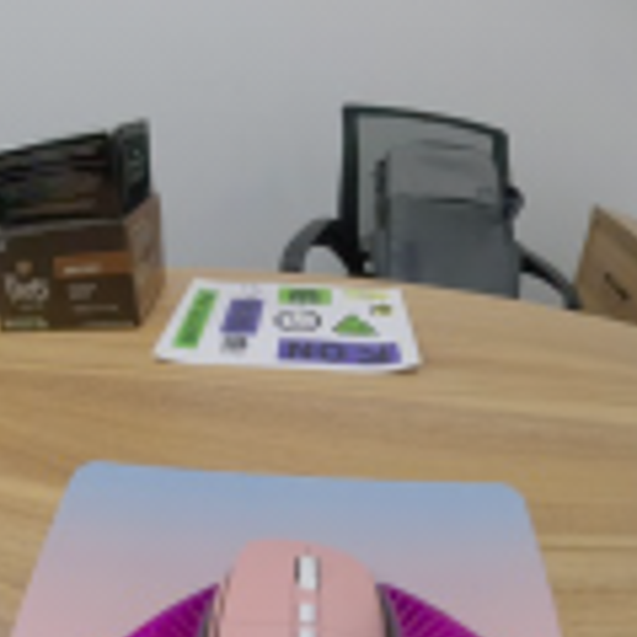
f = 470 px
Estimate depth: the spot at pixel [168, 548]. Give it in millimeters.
200

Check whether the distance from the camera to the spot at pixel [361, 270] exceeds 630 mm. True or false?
true

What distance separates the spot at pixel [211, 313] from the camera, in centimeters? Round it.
41

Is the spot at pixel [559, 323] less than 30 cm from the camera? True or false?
false

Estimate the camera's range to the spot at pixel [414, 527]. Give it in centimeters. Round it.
22

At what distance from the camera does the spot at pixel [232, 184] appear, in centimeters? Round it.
155

